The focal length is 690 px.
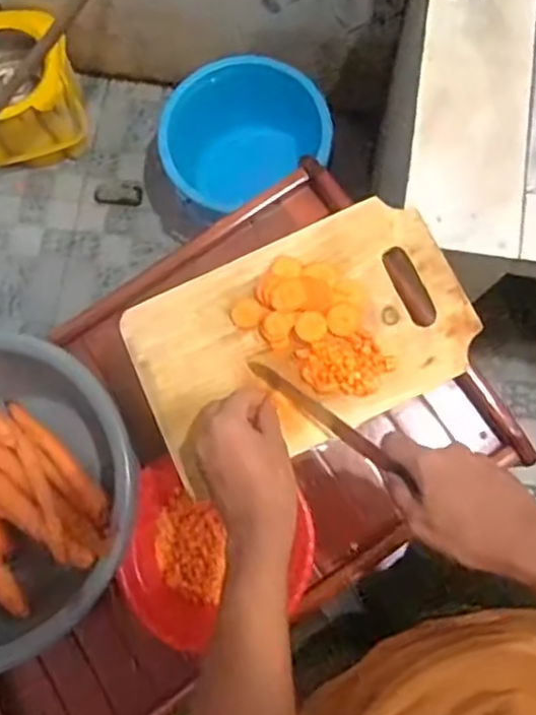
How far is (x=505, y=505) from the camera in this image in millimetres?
475

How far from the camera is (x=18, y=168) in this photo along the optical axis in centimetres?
150.7

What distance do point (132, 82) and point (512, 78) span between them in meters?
1.00

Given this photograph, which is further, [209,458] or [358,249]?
[358,249]

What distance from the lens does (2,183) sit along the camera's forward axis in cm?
150.4

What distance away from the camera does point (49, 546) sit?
693mm

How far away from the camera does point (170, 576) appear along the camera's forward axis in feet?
2.59

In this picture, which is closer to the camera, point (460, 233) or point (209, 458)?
point (209, 458)

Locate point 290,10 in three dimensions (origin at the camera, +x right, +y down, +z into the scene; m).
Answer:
(0.040, -0.605, 1.141)

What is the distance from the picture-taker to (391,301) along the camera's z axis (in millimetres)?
626

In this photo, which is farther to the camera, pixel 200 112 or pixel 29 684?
pixel 200 112

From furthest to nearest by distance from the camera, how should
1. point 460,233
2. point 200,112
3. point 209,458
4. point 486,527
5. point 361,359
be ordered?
point 200,112 → point 460,233 → point 361,359 → point 209,458 → point 486,527

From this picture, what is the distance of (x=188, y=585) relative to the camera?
2.582 ft

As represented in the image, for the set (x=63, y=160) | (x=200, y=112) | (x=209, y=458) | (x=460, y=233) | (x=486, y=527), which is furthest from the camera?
(x=63, y=160)

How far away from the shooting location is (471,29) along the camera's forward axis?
0.77 m

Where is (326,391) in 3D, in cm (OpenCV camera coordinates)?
(5.1, 2.7, 61.7)

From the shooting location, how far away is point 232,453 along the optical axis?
532mm

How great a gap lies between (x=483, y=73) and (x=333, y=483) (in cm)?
49.8

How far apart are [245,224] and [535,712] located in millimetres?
627

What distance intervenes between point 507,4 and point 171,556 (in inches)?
29.20

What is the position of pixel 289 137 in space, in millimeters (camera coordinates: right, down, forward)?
(41, -415, 1259)

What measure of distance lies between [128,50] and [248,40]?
296 millimetres

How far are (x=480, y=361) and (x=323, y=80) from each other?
0.65 m
